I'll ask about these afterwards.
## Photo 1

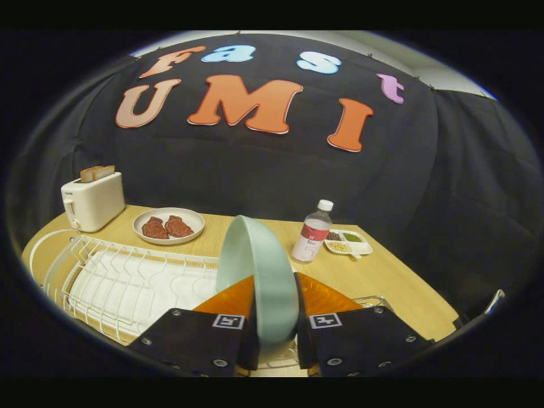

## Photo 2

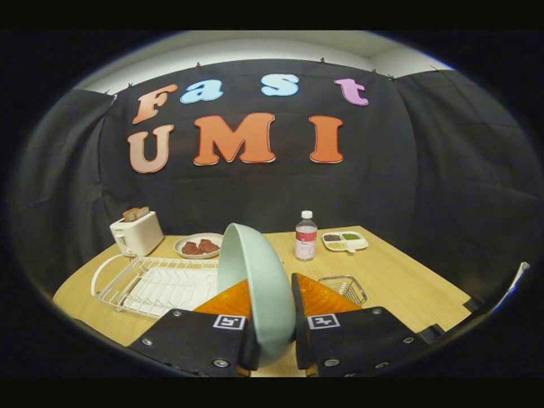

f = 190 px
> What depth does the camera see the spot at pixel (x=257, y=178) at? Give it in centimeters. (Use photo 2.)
Approximately 76.2 cm.
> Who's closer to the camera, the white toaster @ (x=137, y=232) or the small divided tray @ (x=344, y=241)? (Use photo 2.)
The white toaster.
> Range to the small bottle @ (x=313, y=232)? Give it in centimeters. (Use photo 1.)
Approximately 40.4 cm.
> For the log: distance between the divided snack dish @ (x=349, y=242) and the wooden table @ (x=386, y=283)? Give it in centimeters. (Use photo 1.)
Approximately 21.2 cm.
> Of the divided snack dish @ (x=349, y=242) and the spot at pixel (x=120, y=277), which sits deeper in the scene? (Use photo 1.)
The divided snack dish @ (x=349, y=242).
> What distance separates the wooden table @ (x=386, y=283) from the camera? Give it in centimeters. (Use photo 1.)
Approximately 38.7 cm.
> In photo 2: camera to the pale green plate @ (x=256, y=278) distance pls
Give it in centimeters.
Approximately 9.5 cm.
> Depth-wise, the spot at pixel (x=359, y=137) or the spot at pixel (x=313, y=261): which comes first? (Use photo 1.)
The spot at pixel (x=313, y=261).
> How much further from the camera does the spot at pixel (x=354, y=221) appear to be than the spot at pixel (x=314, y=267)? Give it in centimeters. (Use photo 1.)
Approximately 32.8 cm.
